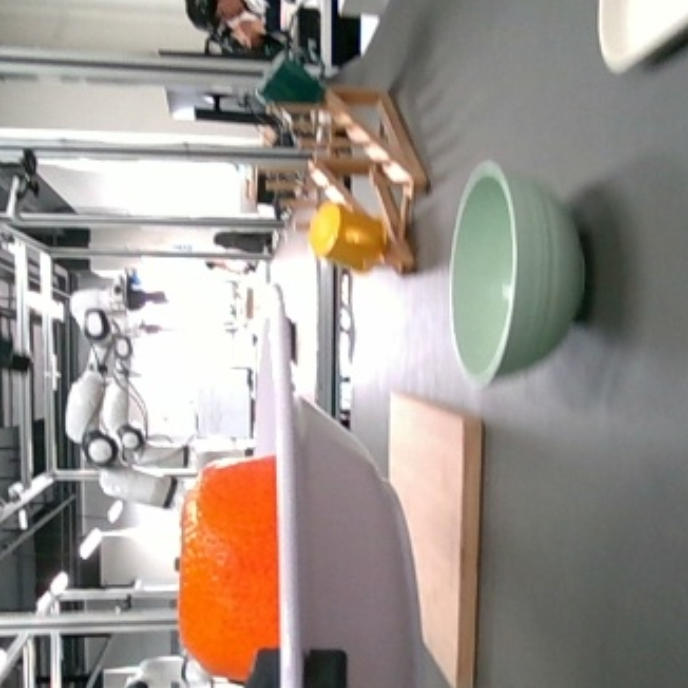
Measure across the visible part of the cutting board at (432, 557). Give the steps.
Real span ≈ 23.9 cm
Opposite edges: (430, 650), (437, 407)
Span in the image = sqrt((437 - 430)^2 + (650 - 407)^2) = 243 px
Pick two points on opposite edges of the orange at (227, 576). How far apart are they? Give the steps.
Real span ≈ 5.5 cm
Opposite edges: (227, 461), (227, 676)
Span in the image = 676 - 461 = 215 px
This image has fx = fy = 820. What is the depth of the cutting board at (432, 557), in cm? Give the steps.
Distance = focal length * real span / span in the image = 820 * 23.9 / 243 = 80.7 cm
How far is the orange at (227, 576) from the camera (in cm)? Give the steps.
Distance = focal length * real span / span in the image = 820 * 5.5 / 215 = 21.0 cm
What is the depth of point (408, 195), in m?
0.927
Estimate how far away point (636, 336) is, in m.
0.422
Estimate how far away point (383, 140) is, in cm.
95.0
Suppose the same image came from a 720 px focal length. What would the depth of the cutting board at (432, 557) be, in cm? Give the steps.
Distance = focal length * real span / span in the image = 720 * 23.9 / 243 = 70.8 cm
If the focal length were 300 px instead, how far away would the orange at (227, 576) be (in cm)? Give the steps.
Distance = focal length * real span / span in the image = 300 * 5.5 / 215 = 7.7 cm
